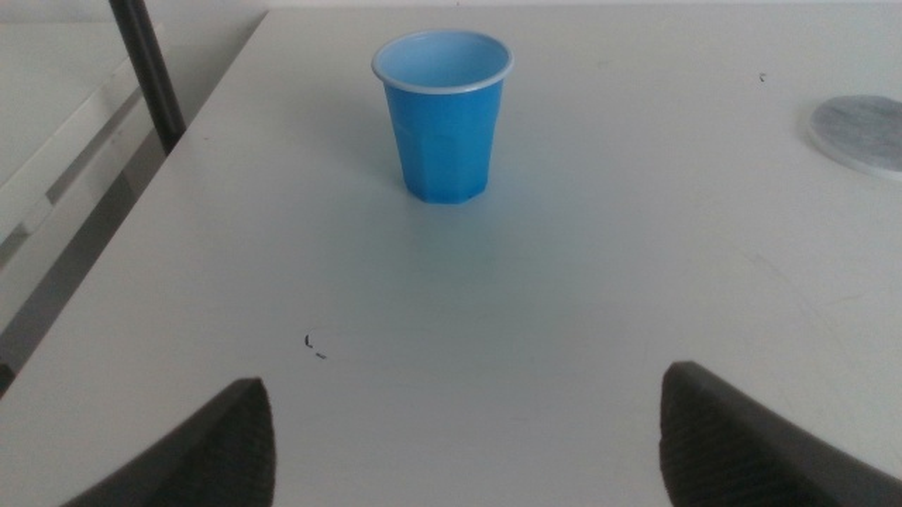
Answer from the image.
**Question:** Is the breadth of the cup smaller than 1 inch? (yes/no)
**Answer:** no

**Question:** Where along the depth axis is the cup, counting from the camera? A rough figure will do. Write numbers in words.
**Answer:** thirteen inches

**Question:** What distance separates the mat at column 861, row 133 from the camera? A rough figure will do. Write numbers in words.
**Answer:** sixteen inches

**Question:** Can you estimate how long the cup is? A rough figure will do. Write numbers in words.
**Answer:** four inches

